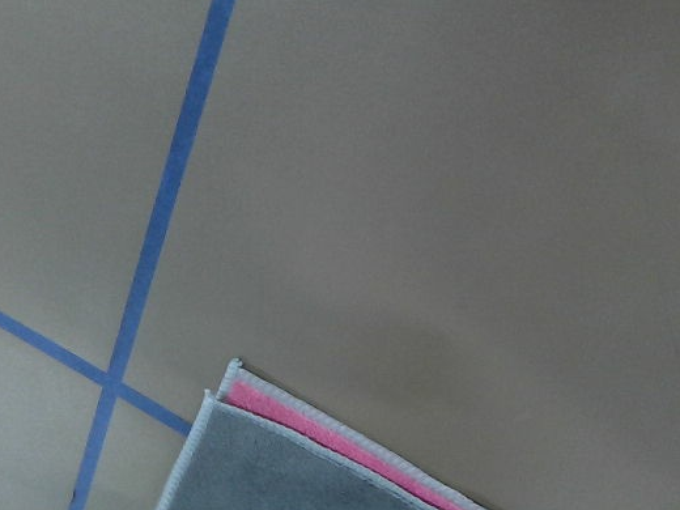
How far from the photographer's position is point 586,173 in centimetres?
23.5

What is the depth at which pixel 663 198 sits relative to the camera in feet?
0.75

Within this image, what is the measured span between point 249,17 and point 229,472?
230 mm

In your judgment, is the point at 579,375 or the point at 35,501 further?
the point at 35,501

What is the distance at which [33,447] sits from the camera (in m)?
0.37

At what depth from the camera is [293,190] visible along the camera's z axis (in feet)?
0.89

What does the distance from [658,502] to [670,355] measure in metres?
0.07

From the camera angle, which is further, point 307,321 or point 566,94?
point 307,321

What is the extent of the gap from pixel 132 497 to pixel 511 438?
0.735ft

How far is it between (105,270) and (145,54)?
11.3cm

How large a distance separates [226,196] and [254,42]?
0.229 ft

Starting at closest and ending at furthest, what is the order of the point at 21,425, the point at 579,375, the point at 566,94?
the point at 566,94 < the point at 579,375 < the point at 21,425

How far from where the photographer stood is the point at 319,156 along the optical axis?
0.864 ft

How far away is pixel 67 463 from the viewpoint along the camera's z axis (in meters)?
0.36

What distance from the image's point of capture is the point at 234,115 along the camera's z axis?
0.27 meters

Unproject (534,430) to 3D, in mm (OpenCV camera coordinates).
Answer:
(86, 78, 270)

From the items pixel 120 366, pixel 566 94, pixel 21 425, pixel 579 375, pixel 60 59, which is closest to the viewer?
pixel 566 94

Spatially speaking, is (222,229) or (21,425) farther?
(21,425)

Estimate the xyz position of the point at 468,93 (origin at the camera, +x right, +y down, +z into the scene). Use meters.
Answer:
(0.051, -0.063, 0.239)

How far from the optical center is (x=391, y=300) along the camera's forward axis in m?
0.27

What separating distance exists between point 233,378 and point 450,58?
185 mm

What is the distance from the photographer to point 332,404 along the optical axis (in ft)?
0.97

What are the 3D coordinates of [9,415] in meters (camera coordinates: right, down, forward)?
(-0.203, 0.099, 0.366)
